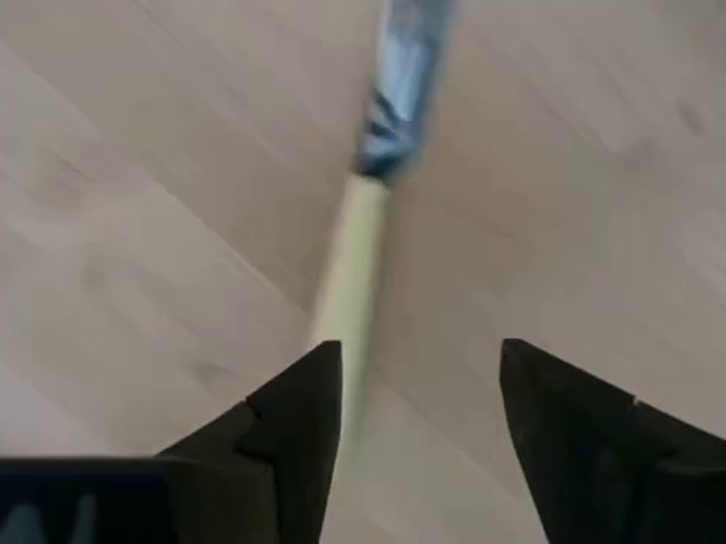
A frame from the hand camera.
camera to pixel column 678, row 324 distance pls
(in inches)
About 6.0 in

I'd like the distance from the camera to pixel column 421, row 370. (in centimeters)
About 16.7 cm

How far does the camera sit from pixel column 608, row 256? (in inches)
About 5.8 in

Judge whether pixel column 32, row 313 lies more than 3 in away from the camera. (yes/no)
Yes

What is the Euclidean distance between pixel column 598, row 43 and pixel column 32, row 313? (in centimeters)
About 20.3 cm

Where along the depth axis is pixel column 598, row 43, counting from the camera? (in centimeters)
About 13.2 cm

